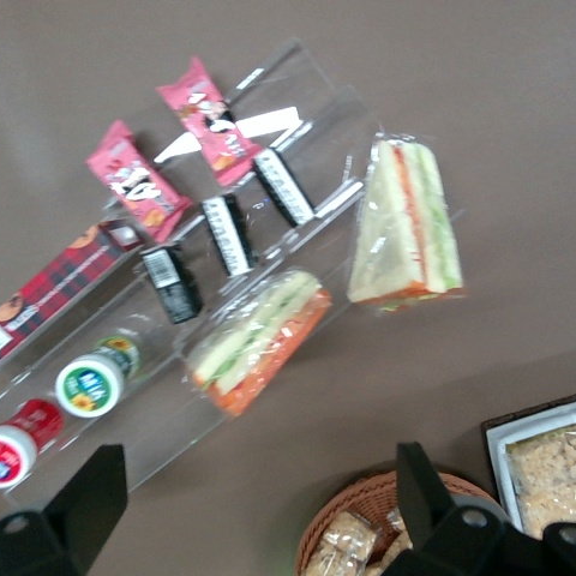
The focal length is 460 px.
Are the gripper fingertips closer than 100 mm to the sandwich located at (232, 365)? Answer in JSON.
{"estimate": false}
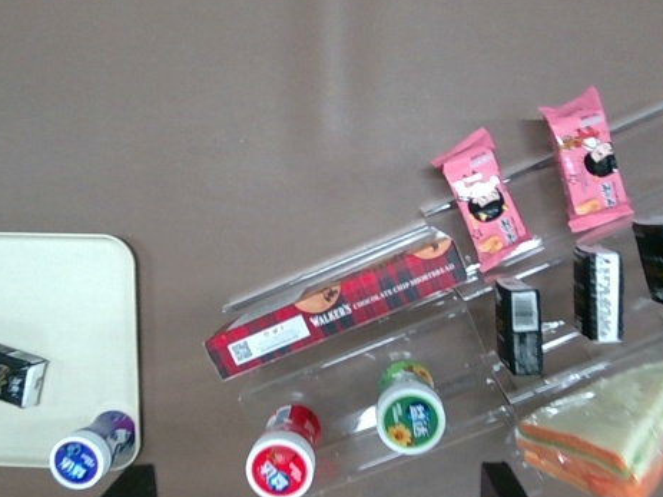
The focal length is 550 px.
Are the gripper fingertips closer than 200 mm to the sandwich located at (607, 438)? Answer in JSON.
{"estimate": false}
